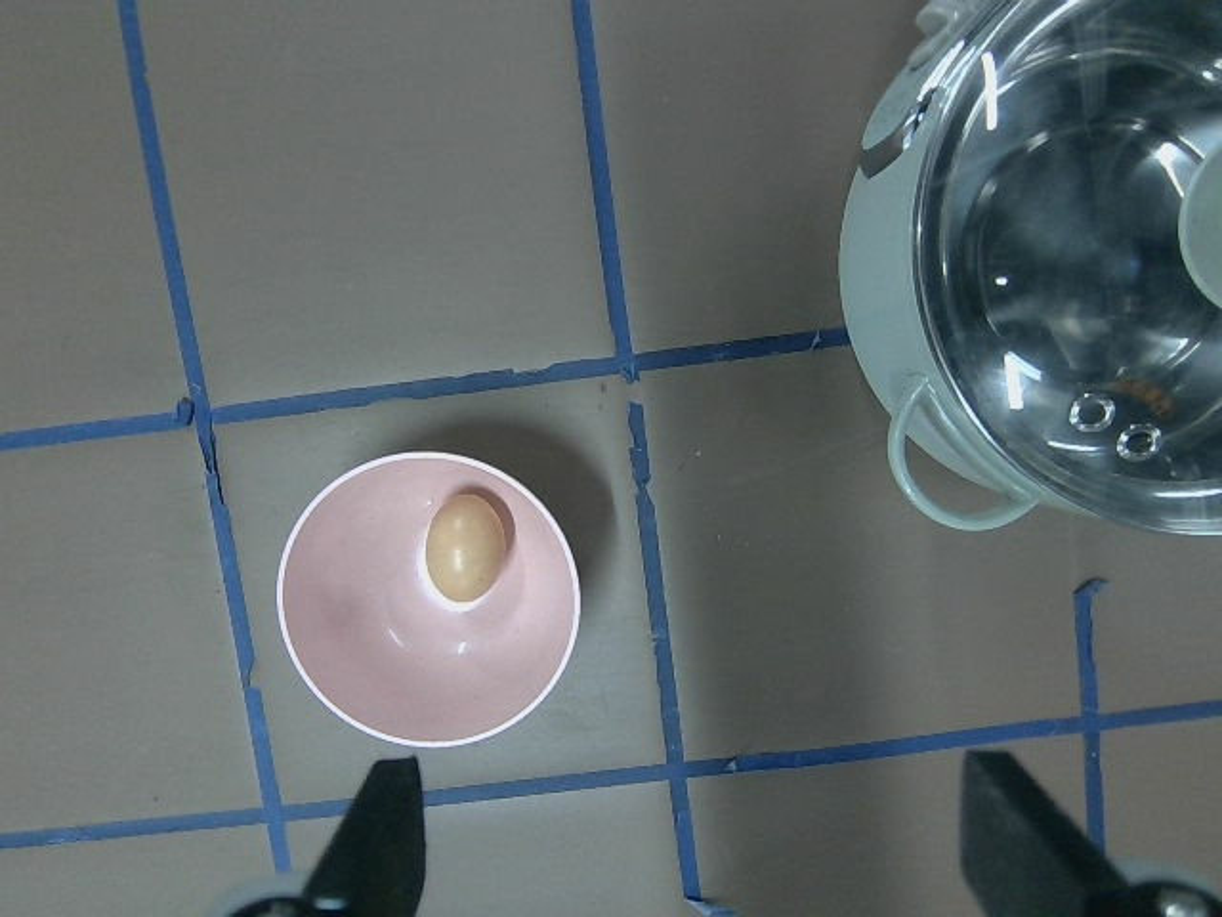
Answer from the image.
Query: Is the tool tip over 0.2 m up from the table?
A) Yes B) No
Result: A
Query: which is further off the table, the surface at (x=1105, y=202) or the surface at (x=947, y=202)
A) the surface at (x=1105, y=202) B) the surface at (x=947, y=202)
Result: B
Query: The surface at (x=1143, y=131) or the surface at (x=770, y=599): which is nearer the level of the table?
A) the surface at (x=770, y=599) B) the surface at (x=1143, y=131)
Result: A
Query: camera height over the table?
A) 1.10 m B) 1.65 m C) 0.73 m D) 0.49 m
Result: D
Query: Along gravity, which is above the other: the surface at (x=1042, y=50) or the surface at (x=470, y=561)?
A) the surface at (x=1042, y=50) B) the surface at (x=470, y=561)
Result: A
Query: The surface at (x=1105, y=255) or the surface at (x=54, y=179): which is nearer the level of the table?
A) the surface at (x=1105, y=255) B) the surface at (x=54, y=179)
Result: B
